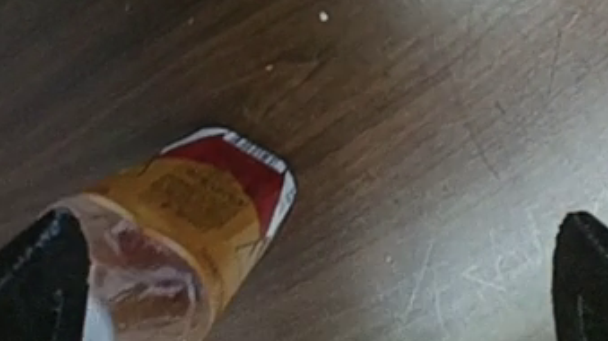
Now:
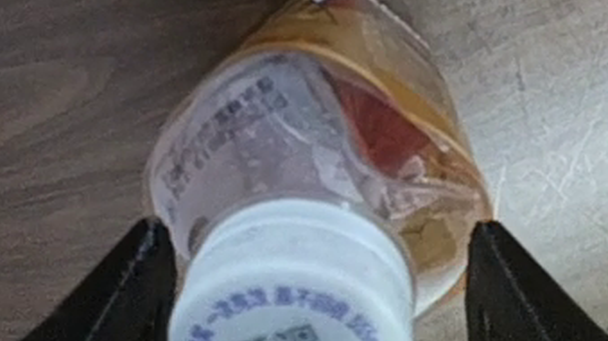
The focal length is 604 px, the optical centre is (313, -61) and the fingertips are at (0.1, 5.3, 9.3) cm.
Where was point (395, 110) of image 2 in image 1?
[141, 236]
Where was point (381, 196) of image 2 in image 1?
[115, 283]
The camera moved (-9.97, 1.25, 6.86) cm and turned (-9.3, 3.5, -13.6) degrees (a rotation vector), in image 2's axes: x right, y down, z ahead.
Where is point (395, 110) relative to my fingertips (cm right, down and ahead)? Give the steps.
Match in image 1: (141, 236)
Lens distortion: too large to triangulate
Depth by eye ≈ 10.9 cm
Right of the camera = (x - centre x) * depth / focal length = (395 - 313) * 10.9 / 604 = 1.5 cm
Down from the camera = (y - centre y) * depth / focal length = (110 - (-61)) * 10.9 / 604 = 3.1 cm
Offset = (right, down, depth) - fingertips = (1.5, 3.1, 10.9) - (0.1, 5.3, 9.3) = (1.4, -2.2, 1.6) cm
Would closing now pinch that exact spot? no
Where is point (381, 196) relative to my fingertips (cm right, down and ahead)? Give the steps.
Match in image 1: (115, 283)
Lens distortion: too large to triangulate
Depth by eye ≈ 9.3 cm
Right of the camera ≈ 1.1 cm
Down from the camera ≈ 4.2 cm
Offset = (right, down, depth) - fingertips = (1.1, 4.2, 9.3) - (0.1, 5.3, 9.3) = (1.0, -1.1, 0.0) cm
Would closing now pinch that exact spot? yes
